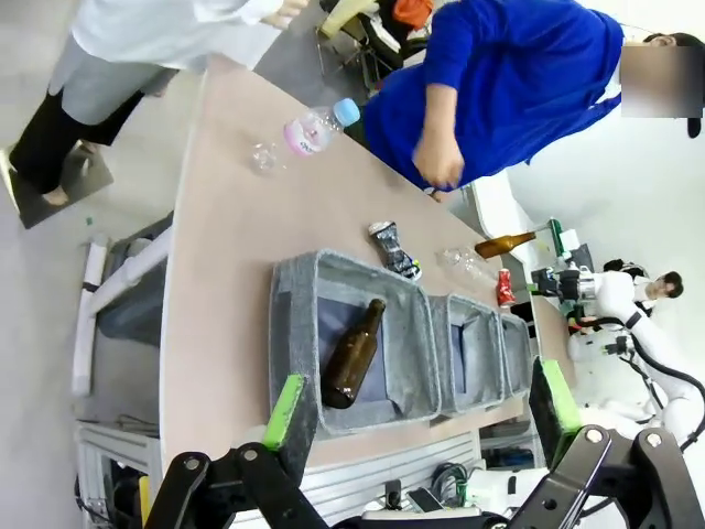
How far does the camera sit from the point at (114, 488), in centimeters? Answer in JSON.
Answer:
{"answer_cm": 81.5}
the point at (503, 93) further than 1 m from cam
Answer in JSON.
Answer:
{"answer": false}
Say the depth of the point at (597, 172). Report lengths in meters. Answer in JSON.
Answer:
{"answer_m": 2.995}
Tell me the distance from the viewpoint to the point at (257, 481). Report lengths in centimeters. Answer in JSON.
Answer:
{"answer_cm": 8.6}
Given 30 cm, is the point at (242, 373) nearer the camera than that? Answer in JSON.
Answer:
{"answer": false}
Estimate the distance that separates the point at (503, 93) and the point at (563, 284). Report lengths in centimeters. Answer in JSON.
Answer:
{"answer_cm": 63.1}
